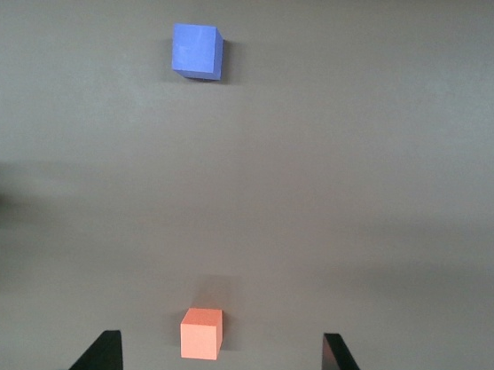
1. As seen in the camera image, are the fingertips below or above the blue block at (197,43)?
below
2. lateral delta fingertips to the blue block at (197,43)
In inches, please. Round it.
2 left
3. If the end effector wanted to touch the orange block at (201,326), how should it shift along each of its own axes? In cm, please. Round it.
6 left / 17 down / 39 forward
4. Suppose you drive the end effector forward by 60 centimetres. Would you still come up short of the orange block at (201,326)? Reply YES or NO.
NO
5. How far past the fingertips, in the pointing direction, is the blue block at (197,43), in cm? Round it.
34
